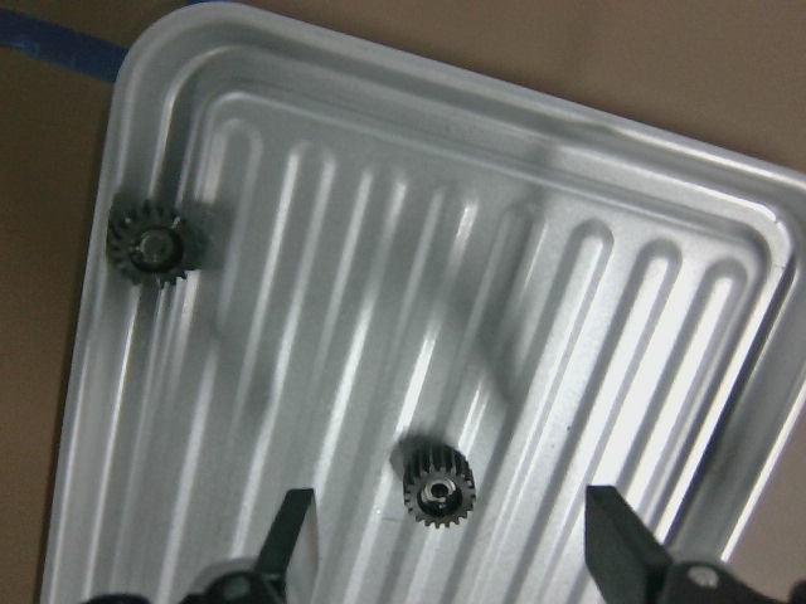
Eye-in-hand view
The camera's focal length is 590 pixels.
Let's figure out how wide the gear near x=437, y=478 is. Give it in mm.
21 millimetres
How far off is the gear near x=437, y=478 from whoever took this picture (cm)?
17.3 centimetres
